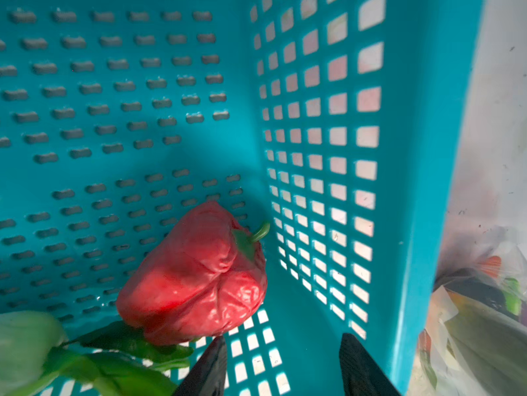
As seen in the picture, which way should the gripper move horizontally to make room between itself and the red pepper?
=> right
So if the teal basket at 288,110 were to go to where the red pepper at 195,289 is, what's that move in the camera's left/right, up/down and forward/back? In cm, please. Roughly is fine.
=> left by 5 cm, down by 8 cm and forward by 0 cm
